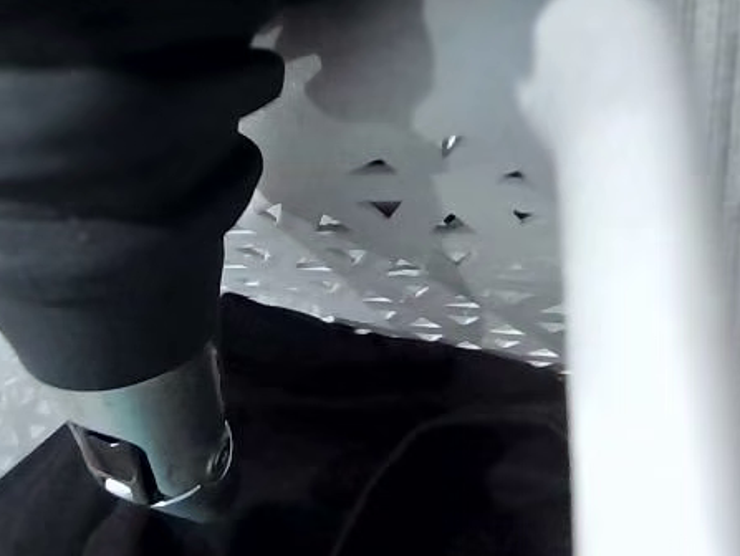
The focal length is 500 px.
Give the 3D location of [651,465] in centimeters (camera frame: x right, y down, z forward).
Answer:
(3.7, 2.5, 6.9)

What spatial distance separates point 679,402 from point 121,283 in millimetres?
76

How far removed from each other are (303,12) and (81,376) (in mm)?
67

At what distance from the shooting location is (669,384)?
2.78 inches

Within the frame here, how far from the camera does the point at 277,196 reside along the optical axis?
0.118 meters

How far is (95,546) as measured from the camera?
0.146 metres

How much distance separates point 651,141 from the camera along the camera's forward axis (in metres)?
0.080

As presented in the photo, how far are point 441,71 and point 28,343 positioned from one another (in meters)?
0.087

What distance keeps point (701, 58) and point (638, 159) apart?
2.142ft

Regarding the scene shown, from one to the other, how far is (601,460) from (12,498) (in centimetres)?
18.9

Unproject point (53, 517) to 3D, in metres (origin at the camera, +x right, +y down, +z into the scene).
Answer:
(-0.105, 0.080, 0.154)

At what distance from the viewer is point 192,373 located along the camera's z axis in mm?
82

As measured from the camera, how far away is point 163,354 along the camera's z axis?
0.075 metres

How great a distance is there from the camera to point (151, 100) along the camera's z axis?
0.051m

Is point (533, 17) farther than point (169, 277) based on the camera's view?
Yes

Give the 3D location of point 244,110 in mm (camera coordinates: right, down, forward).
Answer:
(-17, -22, 66)

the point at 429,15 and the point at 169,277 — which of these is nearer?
the point at 169,277

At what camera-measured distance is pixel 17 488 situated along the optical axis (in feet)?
0.535

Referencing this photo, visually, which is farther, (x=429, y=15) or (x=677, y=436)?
(x=429, y=15)

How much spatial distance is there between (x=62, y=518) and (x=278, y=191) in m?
0.134

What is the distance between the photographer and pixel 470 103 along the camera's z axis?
106mm
